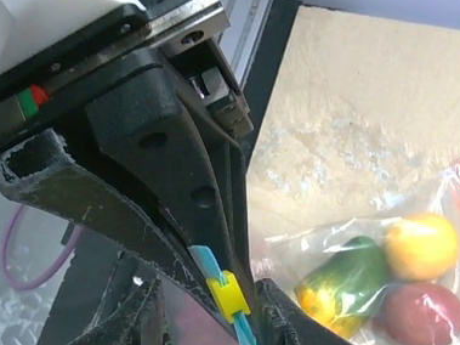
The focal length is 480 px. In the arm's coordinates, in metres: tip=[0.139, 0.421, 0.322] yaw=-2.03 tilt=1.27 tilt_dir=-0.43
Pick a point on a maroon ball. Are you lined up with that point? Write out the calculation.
Maroon ball: pixel (420, 314)
Going straight down, the gripper lands at: (213, 298)
Error right in the picture ≈ 0.148 m
Error up in the picture ≈ 0.043 m, after correcting for the viewing angle (in raw pixels, the point is below the landing spot)
Picture right, in the arm's axes = (cos(yaw), sin(yaw)) = (cos(-2.03), sin(-2.03)) = (-0.443, -0.896)
Picture up, in the arm's axes = (-sin(yaw), cos(yaw)) = (0.896, -0.443)
Move = error right × picture right + error up × picture up = 0.148 × (-0.443, -0.896) + 0.043 × (0.896, -0.443) = (-0.027, -0.152) m
New position = tip + move = (0.139, 0.421) + (-0.027, -0.152) = (0.112, 0.269) m
Distance to move = √((-0.027)² + (-0.152)²) = 0.154 m
Lined up (within 0.02 m)? 0.154 ≥ 0.02, so no
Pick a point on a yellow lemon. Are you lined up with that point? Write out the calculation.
Yellow lemon: pixel (420, 244)
Going straight down, the gripper lands at: (213, 298)
Error right in the picture ≈ 0.154 m
Error up in the picture ≈ 0.101 m
Picture right, in the arm's axes = (cos(yaw), sin(yaw)) = (cos(-2.03), sin(-2.03)) = (-0.443, -0.896)
Picture up, in the arm's axes = (-sin(yaw), cos(yaw)) = (0.896, -0.443)
Move = error right × picture right + error up × picture up = 0.154 × (-0.443, -0.896) + 0.101 × (0.896, -0.443) = (0.022, -0.183) m
New position = tip + move = (0.139, 0.421) + (0.022, -0.183) = (0.161, 0.238) m
Distance to move = √(0.022² + (-0.183)²) = 0.184 m
Lined up (within 0.02 m)? 0.184 ≥ 0.02, so no
